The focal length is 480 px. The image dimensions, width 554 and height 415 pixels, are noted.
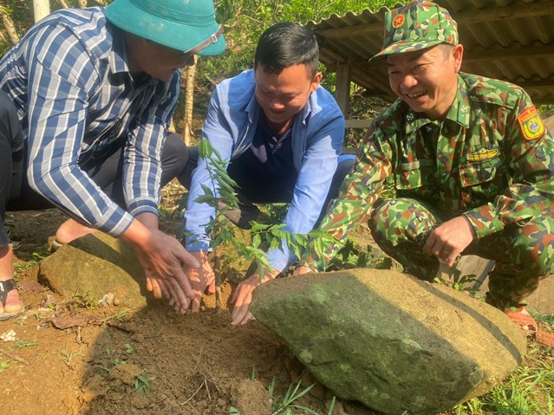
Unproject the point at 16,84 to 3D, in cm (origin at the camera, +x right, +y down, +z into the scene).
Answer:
(-120, -57, 220)

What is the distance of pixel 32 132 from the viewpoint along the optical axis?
1.94 meters

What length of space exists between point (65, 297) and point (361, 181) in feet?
5.06

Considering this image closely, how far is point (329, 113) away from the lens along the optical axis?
8.46ft

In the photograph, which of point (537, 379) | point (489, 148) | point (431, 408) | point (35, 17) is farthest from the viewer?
point (35, 17)

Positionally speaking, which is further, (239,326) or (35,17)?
(35,17)

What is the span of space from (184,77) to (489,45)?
25.7ft

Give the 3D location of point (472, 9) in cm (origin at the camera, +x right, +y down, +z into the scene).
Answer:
(189, -192, 463)

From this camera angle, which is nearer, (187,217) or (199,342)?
(199,342)

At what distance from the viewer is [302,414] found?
1.61 meters

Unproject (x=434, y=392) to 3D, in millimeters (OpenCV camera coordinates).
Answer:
(513, 601, 1549)

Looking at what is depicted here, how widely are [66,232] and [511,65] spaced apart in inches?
248

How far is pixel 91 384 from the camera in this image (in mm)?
1669

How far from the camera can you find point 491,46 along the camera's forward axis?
19.2 ft

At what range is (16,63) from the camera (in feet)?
7.03

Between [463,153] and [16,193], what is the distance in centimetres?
229

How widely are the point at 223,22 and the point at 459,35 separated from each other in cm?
554

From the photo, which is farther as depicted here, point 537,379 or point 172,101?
point 172,101

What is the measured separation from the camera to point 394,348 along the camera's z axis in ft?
5.07

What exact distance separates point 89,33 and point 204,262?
115cm

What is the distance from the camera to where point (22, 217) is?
12.4 feet

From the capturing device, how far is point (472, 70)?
22.3 feet

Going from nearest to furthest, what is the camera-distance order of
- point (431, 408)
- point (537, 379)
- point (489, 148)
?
point (431, 408)
point (537, 379)
point (489, 148)
